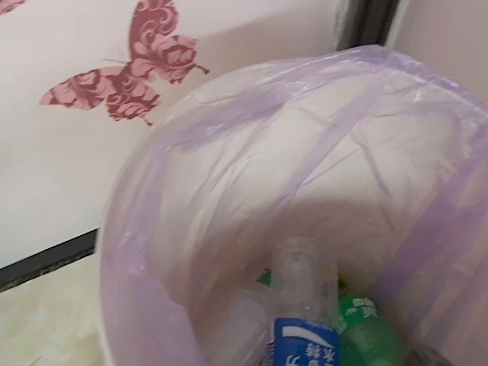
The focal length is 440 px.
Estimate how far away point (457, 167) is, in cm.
30.1
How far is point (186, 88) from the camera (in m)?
0.527
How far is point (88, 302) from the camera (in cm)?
52.9
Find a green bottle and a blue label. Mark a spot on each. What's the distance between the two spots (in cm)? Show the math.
Green bottle: at (371, 348), depth ≈ 38.5 cm
Blue label: at (305, 340), depth ≈ 38.0 cm
Gap across the image ≈ 6.0 cm
Depth gap = 38.5 − 38.0 = 0.5 cm
Distance = √(gap across the image² + depth gap²) = √(6.0² + 0.5²) = 6.0 cm
